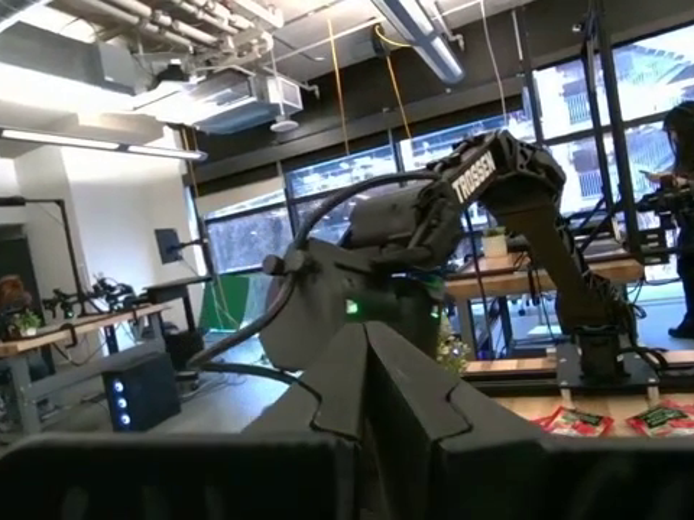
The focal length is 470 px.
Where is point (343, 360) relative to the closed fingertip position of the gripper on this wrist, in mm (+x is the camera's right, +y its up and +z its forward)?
(-5, 2, -25)

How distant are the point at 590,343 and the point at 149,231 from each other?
18.134ft

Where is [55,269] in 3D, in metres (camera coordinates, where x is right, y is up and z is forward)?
(-2.838, -0.091, 4.395)

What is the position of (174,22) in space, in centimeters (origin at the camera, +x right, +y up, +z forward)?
(-138.2, 189.8, 366.7)

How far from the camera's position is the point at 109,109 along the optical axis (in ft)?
15.227

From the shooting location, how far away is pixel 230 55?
4247mm

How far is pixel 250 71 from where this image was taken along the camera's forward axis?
15.382 ft

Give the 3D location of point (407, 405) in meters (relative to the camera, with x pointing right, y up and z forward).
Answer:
(0.009, -0.022, 0.070)

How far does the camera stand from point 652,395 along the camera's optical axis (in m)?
0.660

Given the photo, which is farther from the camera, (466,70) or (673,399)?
(466,70)

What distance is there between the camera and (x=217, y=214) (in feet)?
19.424

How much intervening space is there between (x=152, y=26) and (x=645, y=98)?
427.8cm

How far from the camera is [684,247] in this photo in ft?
9.776

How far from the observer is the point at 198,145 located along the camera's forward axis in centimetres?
591.7

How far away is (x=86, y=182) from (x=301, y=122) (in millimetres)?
2516

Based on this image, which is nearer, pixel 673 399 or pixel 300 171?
pixel 673 399

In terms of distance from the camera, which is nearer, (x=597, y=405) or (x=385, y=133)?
(x=597, y=405)

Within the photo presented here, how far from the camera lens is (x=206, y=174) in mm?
5952

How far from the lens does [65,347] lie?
335.3cm

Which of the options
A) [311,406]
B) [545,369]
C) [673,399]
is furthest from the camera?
[545,369]

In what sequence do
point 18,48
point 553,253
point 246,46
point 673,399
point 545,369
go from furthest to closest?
point 246,46
point 18,48
point 545,369
point 673,399
point 553,253

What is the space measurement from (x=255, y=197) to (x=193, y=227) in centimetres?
93.6

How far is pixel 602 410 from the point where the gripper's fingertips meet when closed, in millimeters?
666

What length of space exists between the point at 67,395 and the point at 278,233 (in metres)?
2.879

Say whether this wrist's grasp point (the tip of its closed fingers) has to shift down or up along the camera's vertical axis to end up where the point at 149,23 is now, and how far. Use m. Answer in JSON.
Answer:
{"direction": "up", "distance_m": 1.876}

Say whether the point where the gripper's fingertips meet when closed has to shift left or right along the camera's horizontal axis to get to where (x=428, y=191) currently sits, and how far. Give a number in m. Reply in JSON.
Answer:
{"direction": "right", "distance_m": 0.056}

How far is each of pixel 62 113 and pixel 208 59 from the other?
1.769 meters
